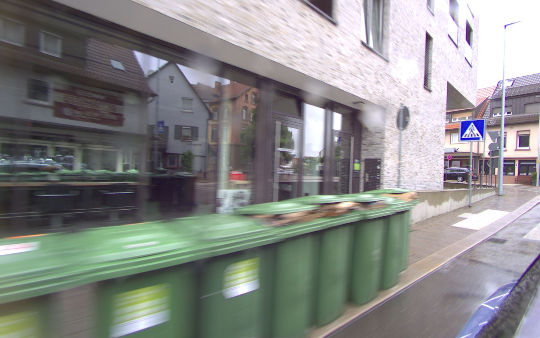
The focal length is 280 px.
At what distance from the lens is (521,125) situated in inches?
1178

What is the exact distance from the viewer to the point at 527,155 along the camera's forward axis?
29.2m

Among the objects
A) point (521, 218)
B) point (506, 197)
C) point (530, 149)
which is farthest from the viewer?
point (530, 149)

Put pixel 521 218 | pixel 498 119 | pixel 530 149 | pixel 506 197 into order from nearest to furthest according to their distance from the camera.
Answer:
pixel 521 218
pixel 506 197
pixel 530 149
pixel 498 119

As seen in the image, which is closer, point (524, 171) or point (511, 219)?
point (511, 219)

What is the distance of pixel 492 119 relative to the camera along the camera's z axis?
33083 millimetres

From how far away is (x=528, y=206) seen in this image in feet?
32.4

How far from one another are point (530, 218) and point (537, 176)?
1111 inches

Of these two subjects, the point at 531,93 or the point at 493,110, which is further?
the point at 493,110

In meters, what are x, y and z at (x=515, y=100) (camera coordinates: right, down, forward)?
(27.65, -6.98, 30.94)

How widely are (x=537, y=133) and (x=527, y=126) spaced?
119 cm

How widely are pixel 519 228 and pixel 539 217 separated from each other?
230cm

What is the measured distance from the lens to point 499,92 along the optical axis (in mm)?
34684

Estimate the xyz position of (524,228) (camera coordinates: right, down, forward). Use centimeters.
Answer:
(633, 149, 683)

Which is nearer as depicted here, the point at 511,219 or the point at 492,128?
the point at 511,219

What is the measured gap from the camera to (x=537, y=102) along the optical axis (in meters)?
29.4

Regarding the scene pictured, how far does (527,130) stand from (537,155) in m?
2.76

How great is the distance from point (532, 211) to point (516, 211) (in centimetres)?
151

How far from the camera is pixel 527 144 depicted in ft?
108

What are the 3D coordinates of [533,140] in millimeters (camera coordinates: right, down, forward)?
(27866, -2571, 29080)

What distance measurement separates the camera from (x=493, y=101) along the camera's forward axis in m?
34.1

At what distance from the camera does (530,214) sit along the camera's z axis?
8.66 meters

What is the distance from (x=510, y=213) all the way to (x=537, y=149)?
94.1 feet
